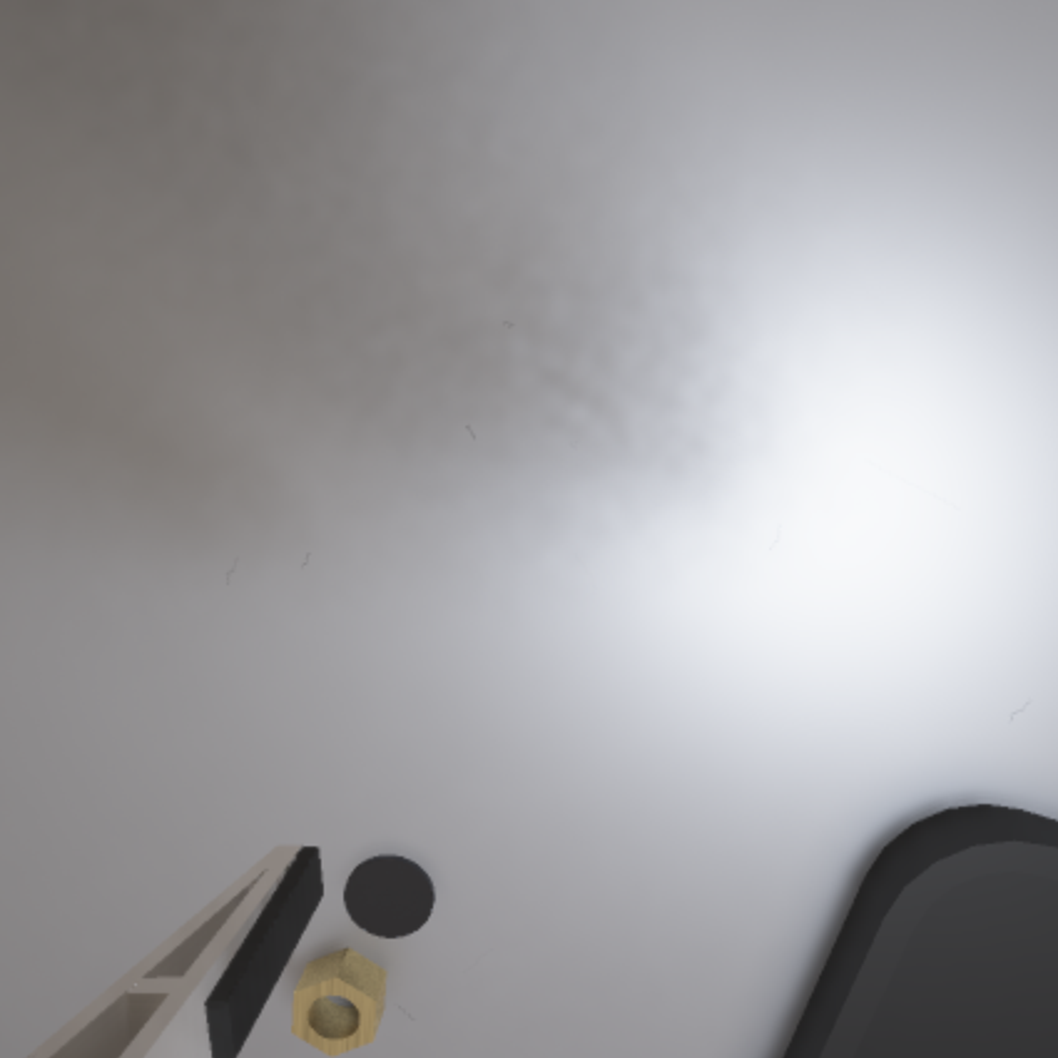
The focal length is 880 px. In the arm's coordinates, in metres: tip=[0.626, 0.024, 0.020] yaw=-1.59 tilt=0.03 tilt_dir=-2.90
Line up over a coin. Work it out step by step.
Coin: at (389, 897)
Going straight down, the gripper lands at: (666, 600)
Offset right in the image ≈ -0.067 m
Offset up in the image ≈ -0.070 m
Image right, in the arm's axes = (cos(yaw), sin(yaw)) = (cos(-1.59), sin(-1.59)) = (-0.019, -1.000)
Image up, in the arm's axes = (-sin(yaw), cos(yaw)) = (1.000, -0.019)
Move = offset right × image right + offset up × image up = -0.067 × (-0.019, -1.000) + (-0.070) × (1.000, -0.019) = (-0.069, 0.068) m
Goal = tip + move = (0.626, 0.024) + (-0.069, 0.068) = (0.557, 0.092) m
Length of the move = √((-0.069)² + 0.068²) = 0.097 m
Lined up already (within 0.02 m)? 0.097 ≥ 0.02, so no
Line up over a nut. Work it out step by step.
Nut: at (339, 1019)
Going straight down, the gripper lands at: (666, 600)
Offset right in the image ≈ -0.081 m
Offset up in the image ≈ -0.102 m
Image right, in the arm's axes = (cos(yaw), sin(yaw)) = (cos(-1.59), sin(-1.59)) = (-0.019, -1.000)
Image up, in the arm's axes = (-sin(yaw), cos(yaw)) = (1.000, -0.019)
Move = offset right × image right + offset up × image up = -0.081 × (-0.019, -1.000) + (-0.102) × (1.000, -0.019) = (-0.100, 0.083) m
Goal = tip + move = (0.626, 0.024) + (-0.100, 0.083) = (0.526, 0.107) m
Length of the move = √((-0.100)² + 0.083²) = 0.130 m
Lined up already (within 0.02 m)? 0.130 ≥ 0.02, so no
